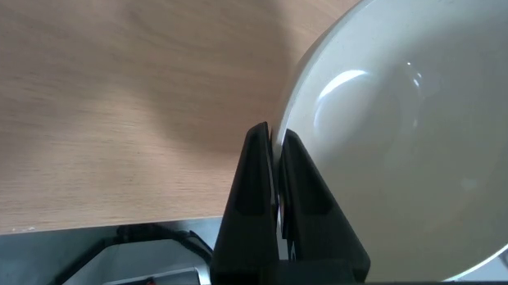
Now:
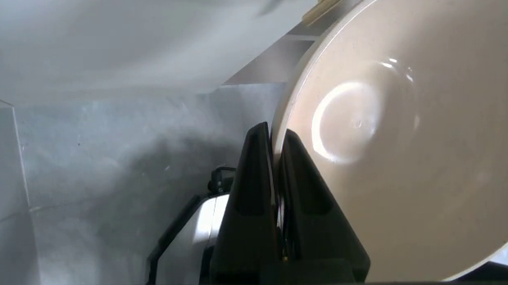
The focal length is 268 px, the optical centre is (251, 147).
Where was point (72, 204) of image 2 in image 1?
out of view
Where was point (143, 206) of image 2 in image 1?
[48, 253]
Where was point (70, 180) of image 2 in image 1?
out of view
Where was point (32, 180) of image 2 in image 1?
out of view
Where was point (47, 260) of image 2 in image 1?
out of view
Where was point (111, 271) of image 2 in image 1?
out of view
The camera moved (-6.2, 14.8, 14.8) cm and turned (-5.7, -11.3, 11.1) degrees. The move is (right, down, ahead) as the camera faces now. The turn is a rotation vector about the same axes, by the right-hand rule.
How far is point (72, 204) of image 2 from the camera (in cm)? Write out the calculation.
Same point in image 1: out of view, so can't triangulate
Depth ≈ 62.5 cm
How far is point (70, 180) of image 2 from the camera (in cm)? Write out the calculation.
Same point in image 1: out of view, so can't triangulate
Depth ≈ 62.2 cm
